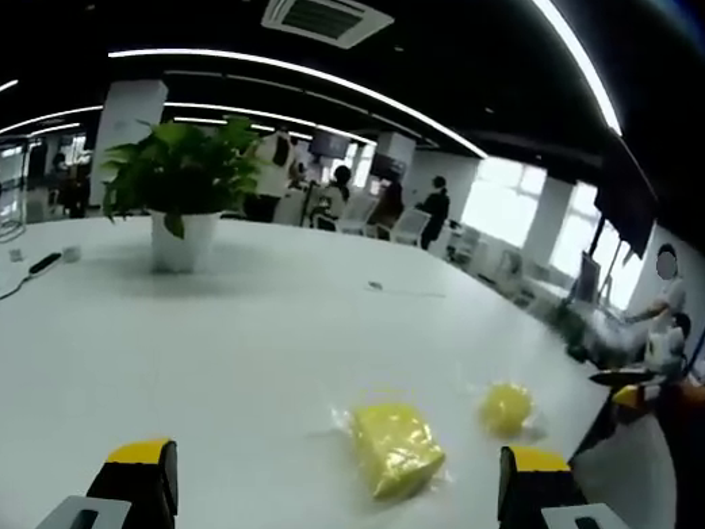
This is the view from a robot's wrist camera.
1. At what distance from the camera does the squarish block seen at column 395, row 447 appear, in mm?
about 217mm
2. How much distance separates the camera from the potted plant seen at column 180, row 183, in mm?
about 426mm
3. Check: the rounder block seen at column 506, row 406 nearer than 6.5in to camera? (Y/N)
N
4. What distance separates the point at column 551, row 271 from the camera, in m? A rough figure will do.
about 3.70m
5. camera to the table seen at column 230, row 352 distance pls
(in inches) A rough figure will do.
about 13in
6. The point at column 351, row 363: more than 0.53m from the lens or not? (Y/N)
N
